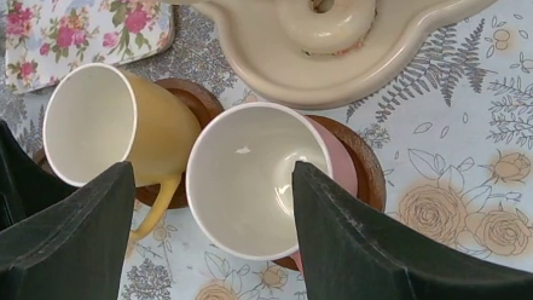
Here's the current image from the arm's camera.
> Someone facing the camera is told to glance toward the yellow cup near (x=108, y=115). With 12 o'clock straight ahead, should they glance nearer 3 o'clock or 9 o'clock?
3 o'clock.
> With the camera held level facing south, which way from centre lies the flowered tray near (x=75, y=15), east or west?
East.
